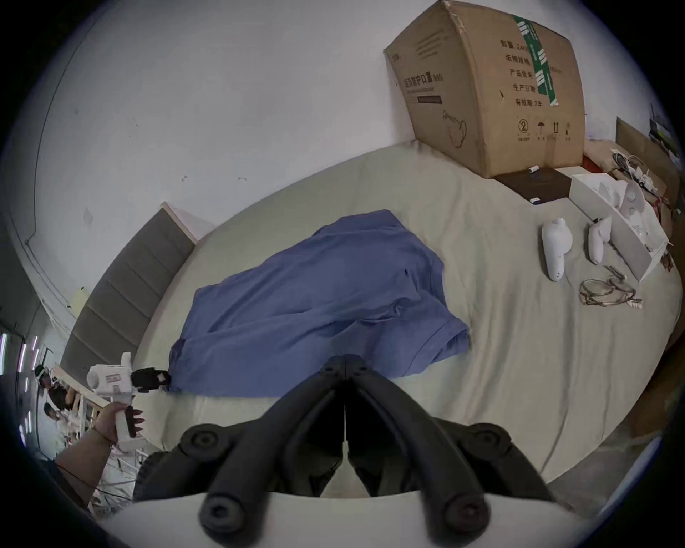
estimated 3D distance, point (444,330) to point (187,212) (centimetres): 148
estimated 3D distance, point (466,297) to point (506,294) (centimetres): 6
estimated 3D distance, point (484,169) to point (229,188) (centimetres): 119
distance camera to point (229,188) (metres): 0.98
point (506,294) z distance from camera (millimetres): 221
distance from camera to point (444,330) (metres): 0.21
